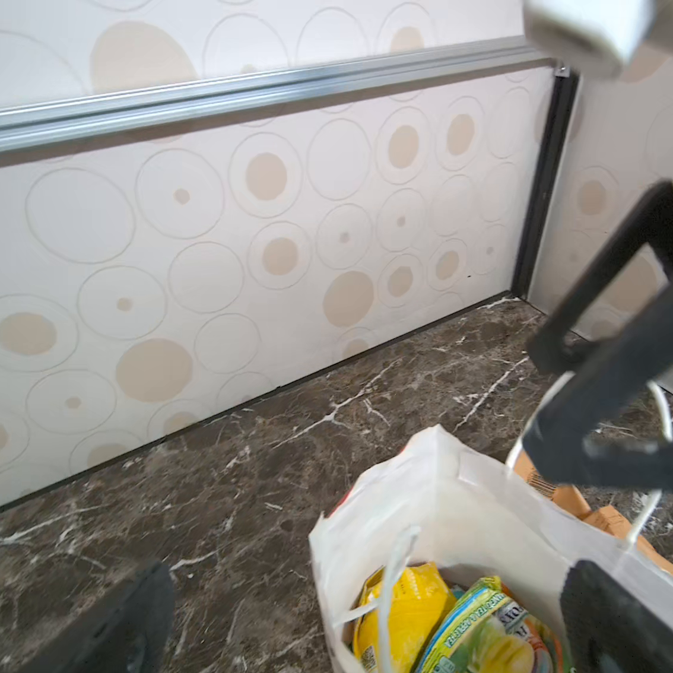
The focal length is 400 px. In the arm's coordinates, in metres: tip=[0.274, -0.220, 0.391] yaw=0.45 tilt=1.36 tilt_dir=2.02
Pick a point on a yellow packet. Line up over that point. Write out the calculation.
Yellow packet: pixel (421, 597)
Where the gripper would land: below the picture
Offset right in the picture: about 0.044 m
Offset up in the picture: about 0.105 m
Picture right, in the arm's axes = (cos(yaw), sin(yaw)) = (cos(0.45), sin(0.45)) = (0.900, 0.435)
Picture up, in the arm's axes = (-sin(yaw), cos(yaw)) = (-0.435, 0.900)
Move = offset right * picture right + offset up * picture up = 0.044 * (0.900, 0.435) + 0.105 * (-0.435, 0.900) = (-0.006, 0.114) m
Goal = tip + move = (0.274, -0.220) + (-0.006, 0.114) = (0.268, -0.106) m
Length of the move = sqrt((-0.006)^2 + 0.114^2) = 0.114 m
Already lined up (within 0.02 m)? 0.114 >= 0.02, so no
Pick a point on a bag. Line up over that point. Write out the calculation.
Bag: pixel (441, 505)
Where the gripper would land: below the picture
Offset right in the picture: about 0.065 m
Offset up in the picture: about 0.157 m
Picture right, in the arm's axes = (cos(yaw), sin(yaw)) = (cos(0.45), sin(0.45)) = (0.900, 0.435)
Picture up, in the arm's axes = (-sin(yaw), cos(yaw)) = (-0.435, 0.900)
Move = offset right * picture right + offset up * picture up = 0.065 * (0.900, 0.435) + 0.157 * (-0.435, 0.900) = (-0.010, 0.170) m
Goal = tip + move = (0.274, -0.220) + (-0.010, 0.170) = (0.264, -0.050) m
Length of the move = sqrt((-0.010)^2 + 0.170^2) = 0.170 m
Already lined up (within 0.02 m)? 0.170 >= 0.02, so no
